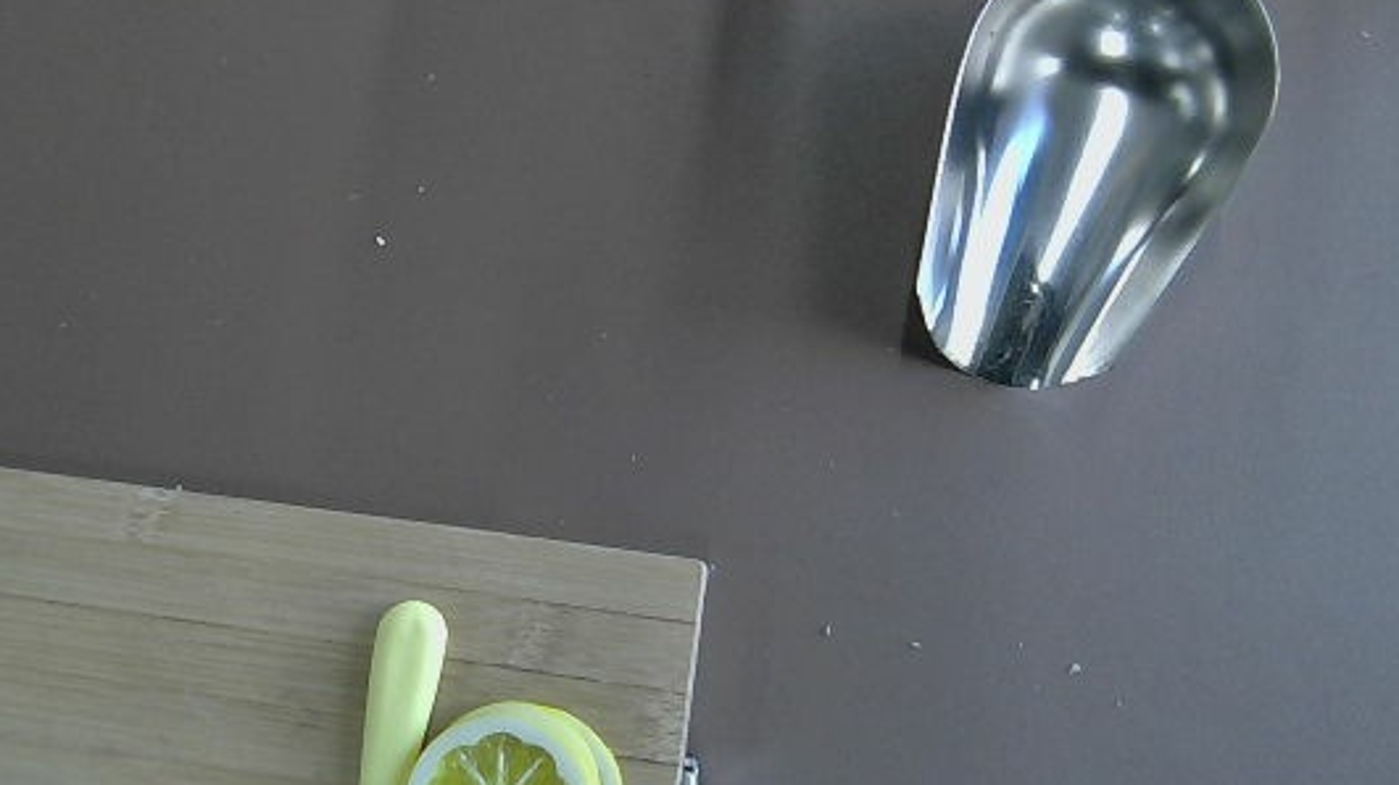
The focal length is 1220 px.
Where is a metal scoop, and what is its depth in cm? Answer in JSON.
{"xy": [1118, 75], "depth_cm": 40.7}
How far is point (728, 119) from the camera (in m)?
0.436
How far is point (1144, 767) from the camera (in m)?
0.394
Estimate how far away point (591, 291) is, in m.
0.428
